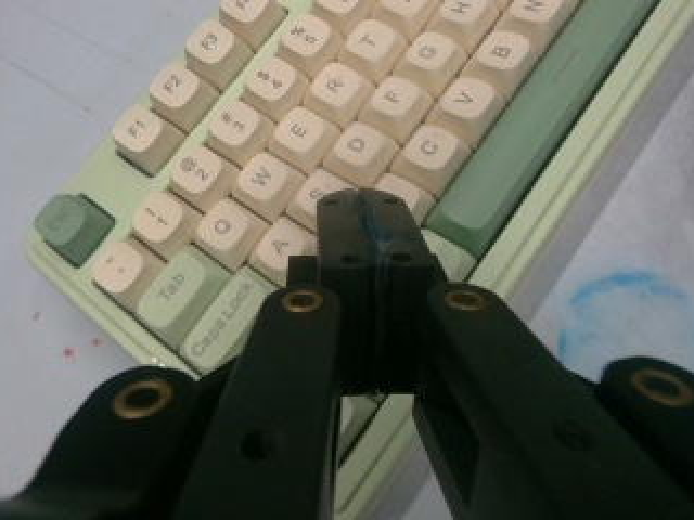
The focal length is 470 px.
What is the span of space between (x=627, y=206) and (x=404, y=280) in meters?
0.17

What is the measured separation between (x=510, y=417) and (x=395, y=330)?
3.7 centimetres

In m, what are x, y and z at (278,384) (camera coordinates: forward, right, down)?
(0.062, -0.009, 0.016)

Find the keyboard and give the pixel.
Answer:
(326, 120)

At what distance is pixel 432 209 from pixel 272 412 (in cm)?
11.6

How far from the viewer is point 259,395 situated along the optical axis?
6.0cm

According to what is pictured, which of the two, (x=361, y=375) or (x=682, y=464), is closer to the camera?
(x=682, y=464)

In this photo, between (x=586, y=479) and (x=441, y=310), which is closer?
(x=586, y=479)

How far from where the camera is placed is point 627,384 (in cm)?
6.6

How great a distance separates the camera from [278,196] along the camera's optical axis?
0.17m

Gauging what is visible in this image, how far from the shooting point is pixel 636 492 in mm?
48

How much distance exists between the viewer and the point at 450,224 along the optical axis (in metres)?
0.15

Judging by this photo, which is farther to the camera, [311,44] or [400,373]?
[311,44]

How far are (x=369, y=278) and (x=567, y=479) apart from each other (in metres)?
0.05

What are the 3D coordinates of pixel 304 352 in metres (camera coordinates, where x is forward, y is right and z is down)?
(0.068, -0.006, 0.013)

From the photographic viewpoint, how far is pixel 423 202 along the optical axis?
158 mm

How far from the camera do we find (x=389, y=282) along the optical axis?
0.09m

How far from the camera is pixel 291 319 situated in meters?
0.08
